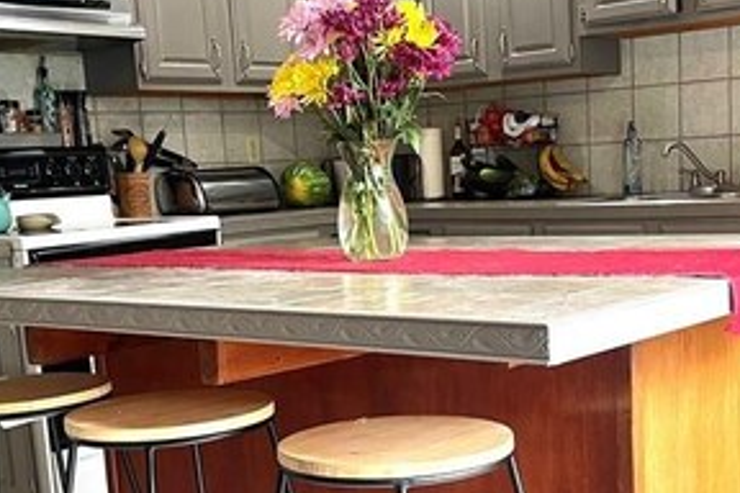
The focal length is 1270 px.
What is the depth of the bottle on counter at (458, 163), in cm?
535.9
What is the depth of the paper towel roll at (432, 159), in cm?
539.8
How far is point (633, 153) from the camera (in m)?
5.039
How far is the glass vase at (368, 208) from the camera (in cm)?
237.9
